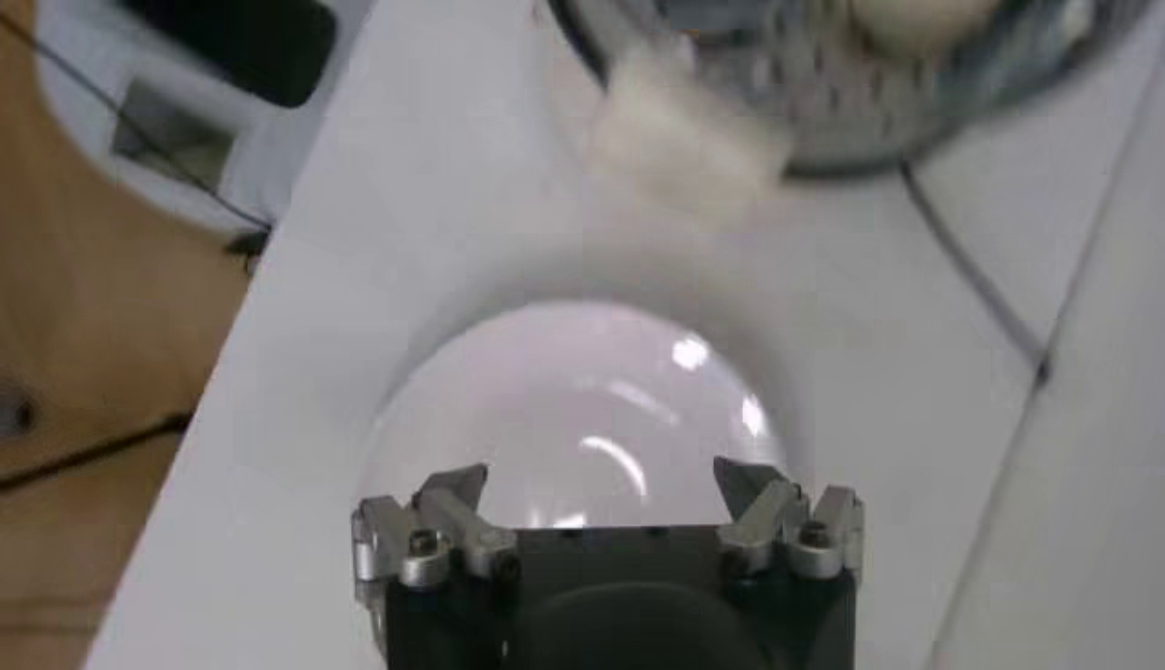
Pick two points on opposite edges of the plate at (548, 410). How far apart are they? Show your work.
True span ≈ 27.2 cm
Opposite edges: (381, 414), (765, 414)
Apparent span = 765 - 381 = 384 px
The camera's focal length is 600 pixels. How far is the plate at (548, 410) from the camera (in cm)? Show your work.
Depth = focal length · true span / apparent span = 600 · 27.2 / 384 = 42.5 cm
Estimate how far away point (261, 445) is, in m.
0.426
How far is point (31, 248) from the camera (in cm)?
111.5
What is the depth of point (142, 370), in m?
1.127
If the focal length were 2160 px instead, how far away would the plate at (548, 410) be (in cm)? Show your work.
Depth = focal length · true span / apparent span = 2160 · 27.2 / 384 = 153.0 cm
